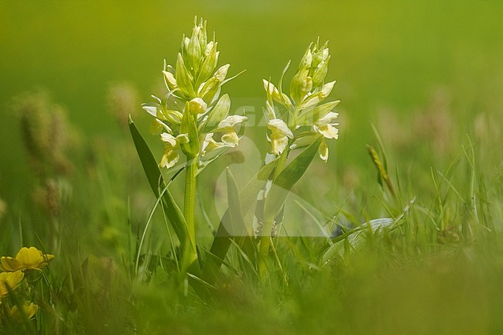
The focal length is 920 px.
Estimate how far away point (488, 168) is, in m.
0.451
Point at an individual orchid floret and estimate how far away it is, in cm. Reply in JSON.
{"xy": [172, 148], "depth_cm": 41.3}
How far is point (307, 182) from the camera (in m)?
0.460
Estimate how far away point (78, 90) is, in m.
0.449
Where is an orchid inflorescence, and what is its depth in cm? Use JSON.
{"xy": [194, 102], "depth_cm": 40.1}
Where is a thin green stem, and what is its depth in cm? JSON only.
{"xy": [269, 221], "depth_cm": 42.2}
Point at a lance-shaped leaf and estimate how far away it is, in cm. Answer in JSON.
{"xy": [159, 182], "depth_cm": 41.8}
